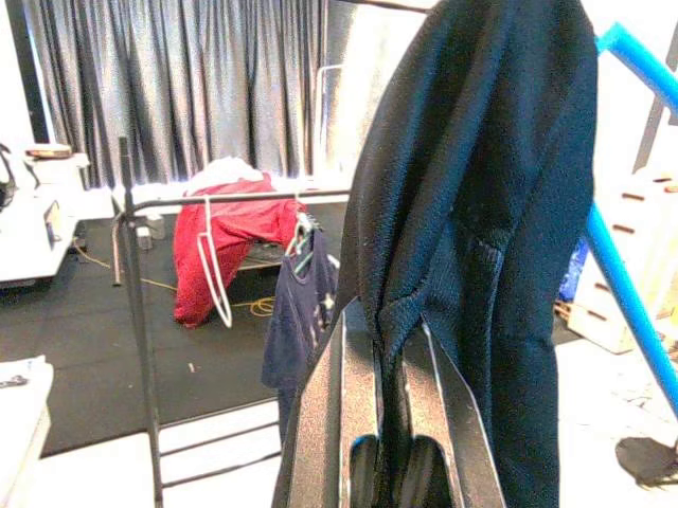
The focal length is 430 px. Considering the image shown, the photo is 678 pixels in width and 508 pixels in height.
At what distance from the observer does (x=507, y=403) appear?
0.107 metres

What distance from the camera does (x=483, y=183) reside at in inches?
4.14

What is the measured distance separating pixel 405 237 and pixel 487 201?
27 millimetres

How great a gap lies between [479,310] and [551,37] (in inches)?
2.75

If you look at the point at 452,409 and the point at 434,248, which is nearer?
the point at 452,409

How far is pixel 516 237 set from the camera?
0.105 m

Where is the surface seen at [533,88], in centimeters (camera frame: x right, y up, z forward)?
(4.7, 4.1, 10.5)

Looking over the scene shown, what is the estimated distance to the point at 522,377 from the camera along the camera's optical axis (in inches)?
4.17

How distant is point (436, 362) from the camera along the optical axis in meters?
0.077

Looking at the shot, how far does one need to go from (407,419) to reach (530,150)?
7.1 cm

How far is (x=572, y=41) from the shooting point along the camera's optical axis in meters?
0.105

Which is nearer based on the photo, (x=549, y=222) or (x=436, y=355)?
(x=436, y=355)

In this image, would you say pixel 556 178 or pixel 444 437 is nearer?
pixel 444 437

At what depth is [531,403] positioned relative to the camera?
0.106 metres

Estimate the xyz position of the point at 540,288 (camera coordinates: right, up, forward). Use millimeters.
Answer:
(49, -9, 106)

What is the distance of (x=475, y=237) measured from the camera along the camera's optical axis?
0.344ft

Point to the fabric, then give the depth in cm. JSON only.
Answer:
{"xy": [478, 211], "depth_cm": 10.5}
